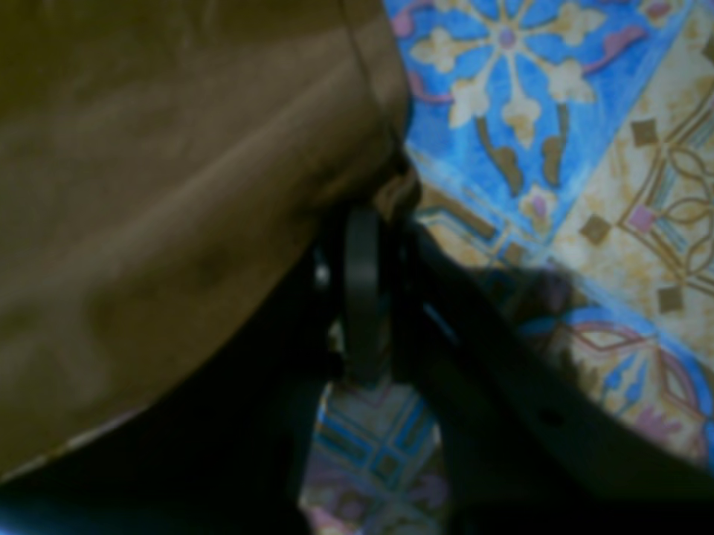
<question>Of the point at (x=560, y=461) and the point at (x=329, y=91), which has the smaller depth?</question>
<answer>the point at (x=560, y=461)</answer>
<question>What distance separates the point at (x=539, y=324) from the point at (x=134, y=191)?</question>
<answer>approximately 124 millimetres</answer>
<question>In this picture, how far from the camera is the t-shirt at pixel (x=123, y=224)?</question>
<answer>approximately 116 millimetres</answer>
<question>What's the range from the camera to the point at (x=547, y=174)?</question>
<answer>approximately 123 millimetres</answer>
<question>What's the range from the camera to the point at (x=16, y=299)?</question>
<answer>approximately 116 millimetres</answer>
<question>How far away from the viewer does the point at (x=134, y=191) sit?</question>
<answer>approximately 117 millimetres</answer>
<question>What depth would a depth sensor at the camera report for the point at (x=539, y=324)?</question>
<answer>approximately 123 millimetres</answer>
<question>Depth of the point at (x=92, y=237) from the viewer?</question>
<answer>approximately 116 millimetres</answer>
